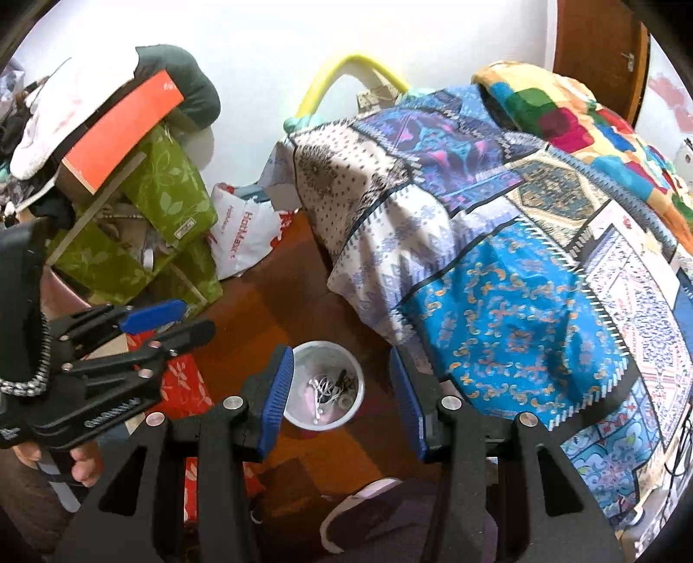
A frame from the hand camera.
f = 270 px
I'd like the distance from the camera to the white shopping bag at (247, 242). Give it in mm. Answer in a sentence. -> The range from the camera to the white shopping bag at (247, 242) is 850 mm.
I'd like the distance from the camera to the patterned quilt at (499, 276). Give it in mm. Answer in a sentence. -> The range from the camera to the patterned quilt at (499, 276) is 254 mm.
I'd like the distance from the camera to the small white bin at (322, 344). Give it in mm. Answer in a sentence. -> The range from the camera to the small white bin at (322, 344) is 536 mm.
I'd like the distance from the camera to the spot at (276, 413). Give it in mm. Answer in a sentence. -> The range from the camera to the spot at (276, 413) is 83 mm.
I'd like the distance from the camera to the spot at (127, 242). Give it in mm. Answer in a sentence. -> The range from the camera to the spot at (127, 242) is 471 mm.
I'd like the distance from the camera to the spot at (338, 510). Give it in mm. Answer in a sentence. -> The range from the camera to the spot at (338, 510) is 443 mm.
